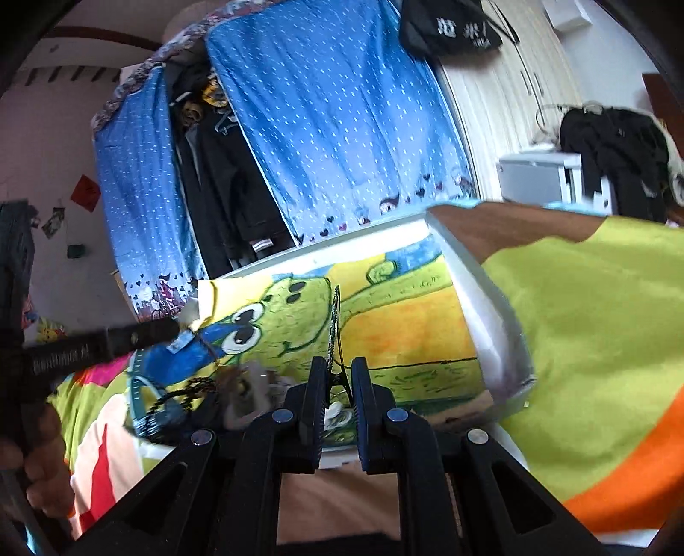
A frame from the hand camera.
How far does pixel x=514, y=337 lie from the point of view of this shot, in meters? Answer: 0.131 meters
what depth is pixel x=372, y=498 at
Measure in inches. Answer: 5.0 inches
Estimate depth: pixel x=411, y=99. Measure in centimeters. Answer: 60.1 centimeters
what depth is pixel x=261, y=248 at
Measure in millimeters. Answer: 1058 millimeters
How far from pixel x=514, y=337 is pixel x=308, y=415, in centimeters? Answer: 12.8 centimeters
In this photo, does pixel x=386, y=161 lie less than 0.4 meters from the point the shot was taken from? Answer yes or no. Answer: no
